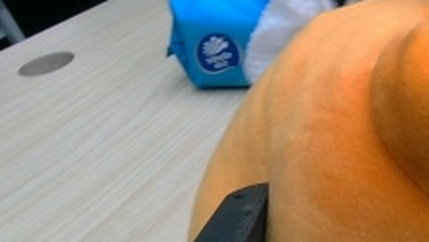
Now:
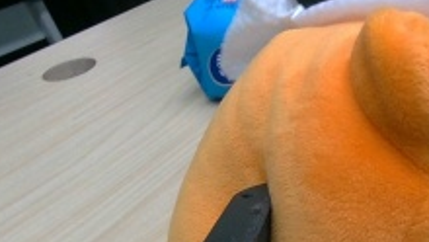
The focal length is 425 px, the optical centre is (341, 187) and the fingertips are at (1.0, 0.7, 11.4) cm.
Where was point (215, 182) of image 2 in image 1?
[237, 171]
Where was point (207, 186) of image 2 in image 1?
[230, 173]
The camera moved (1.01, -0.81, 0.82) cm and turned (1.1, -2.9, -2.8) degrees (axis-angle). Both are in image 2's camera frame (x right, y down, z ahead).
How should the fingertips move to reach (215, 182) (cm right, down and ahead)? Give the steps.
In image 1: (237, 171)
Lens distortion: small
With the camera's turn undone = (237, 171) rotated by (-1.1, 2.9, 2.8) degrees = (260, 175)
Disparity in x = 260 - 215 = 45 px
Pixels from centre = 260 - 341 = -81 px
Depth = (focal length · move right - pixels from centre · move ahead) / disparity = (425 · 1.01 - (-81) · 0.82) / 45 = (429.25 - (-66.42)) / 45 = 495.67 / 45 = 11.0 cm
Right of the camera = (x - centre x) · depth / focal length = (215 - 341) · 11.0 / 425 = -3.3 cm
Down from the camera = (y - centre y) · depth / focal length = (182 - 187) · 11.0 / 425 = -0.1 cm
Offset = (right, down, depth) - fingertips = (-3.3, -0.1, 11.0) - (1.0, 0.7, 11.4) = (-4.3, -0.8, -0.4) cm
Between the fingers? maybe
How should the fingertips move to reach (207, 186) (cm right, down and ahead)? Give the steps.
In image 1: (230, 173)
Lens distortion: small
With the camera's turn undone = (230, 173) rotated by (-1.1, 2.9, 2.8) degrees = (253, 176)
Disparity in x = 253 - 207 = 46 px
Pixels from centre = 253 - 341 = -88 px
Depth = (focal length · move right - pixels from centre · move ahead) / disparity = (425 · 1.01 - (-88) · 0.82) / 46 = (429.25 - (-72.16)) / 46 = 501.41 / 46 = 10.9 cm
Right of the camera = (x - centre x) · depth / focal length = (207 - 341) · 10.9 / 425 = -3.4 cm
Down from the camera = (y - centre y) · depth / focal length = (186 - 187) · 10.9 / 425 = 0.0 cm
Offset = (right, down, depth) - fingertips = (-3.4, 0.0, 10.9) - (1.0, 0.7, 11.4) = (-4.4, -0.7, -0.5) cm
Between the fingers? maybe
